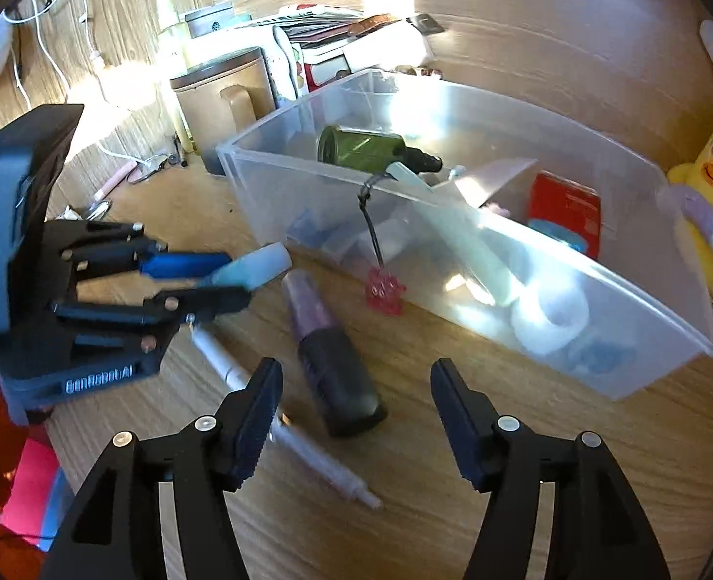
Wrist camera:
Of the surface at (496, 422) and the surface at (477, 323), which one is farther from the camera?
The surface at (477, 323).

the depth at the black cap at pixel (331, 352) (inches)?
Roughly 5.0 inches.

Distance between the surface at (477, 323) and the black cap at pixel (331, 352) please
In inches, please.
Roughly 2.9 inches.

